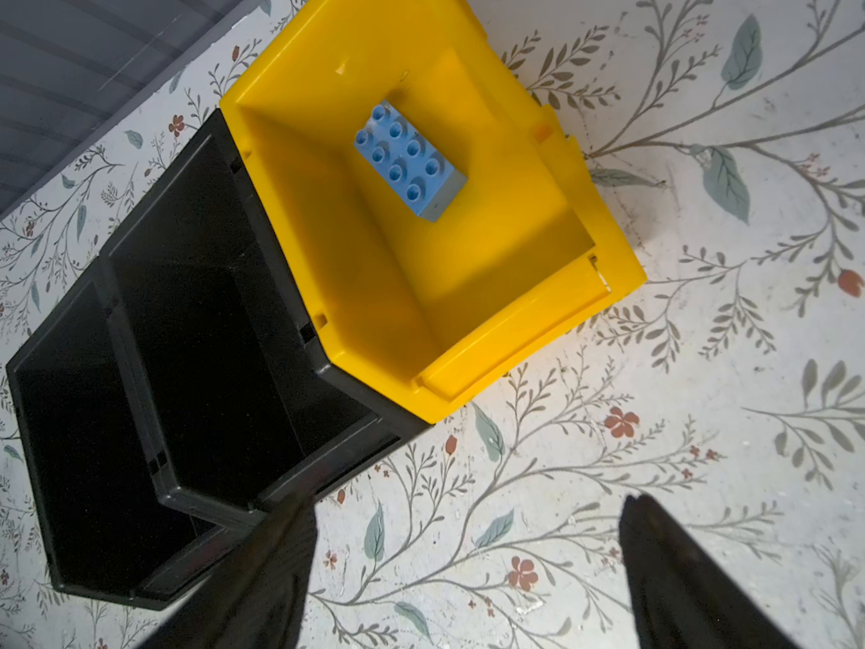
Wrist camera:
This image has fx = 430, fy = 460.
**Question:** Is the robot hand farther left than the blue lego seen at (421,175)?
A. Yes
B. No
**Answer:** B.

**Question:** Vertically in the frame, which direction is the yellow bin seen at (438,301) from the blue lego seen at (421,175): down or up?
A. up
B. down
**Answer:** B.

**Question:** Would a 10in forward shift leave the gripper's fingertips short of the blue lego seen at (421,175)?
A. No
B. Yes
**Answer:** A.

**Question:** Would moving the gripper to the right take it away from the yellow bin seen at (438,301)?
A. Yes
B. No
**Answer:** A.

